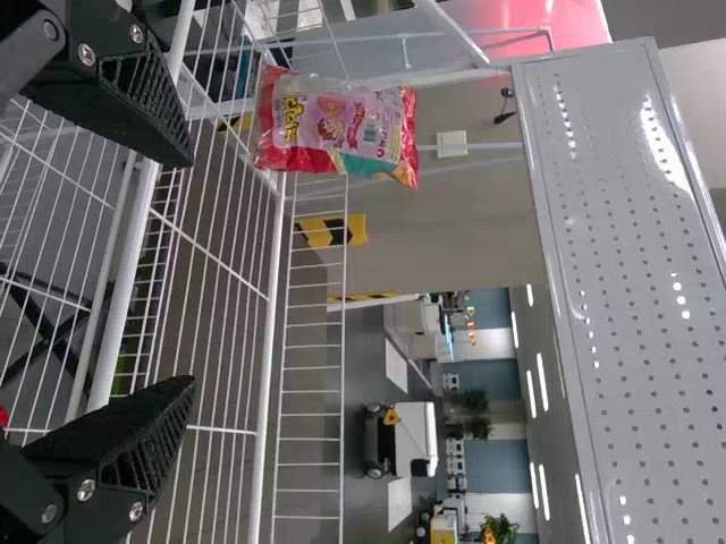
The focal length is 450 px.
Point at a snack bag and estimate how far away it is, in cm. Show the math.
Location: (323, 125)
Endpoints: (259, 115), (414, 135)
Apparent size = √((414 - 259)² + (135 - 115)²) = 156 px
Actual size ≈ 20.5 cm
Depth = focal length × actual size / apparent size = 450 × 20.5 / 156 = 59.1 cm
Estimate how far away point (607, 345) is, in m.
0.475
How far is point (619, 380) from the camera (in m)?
0.459
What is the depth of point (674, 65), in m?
1.732
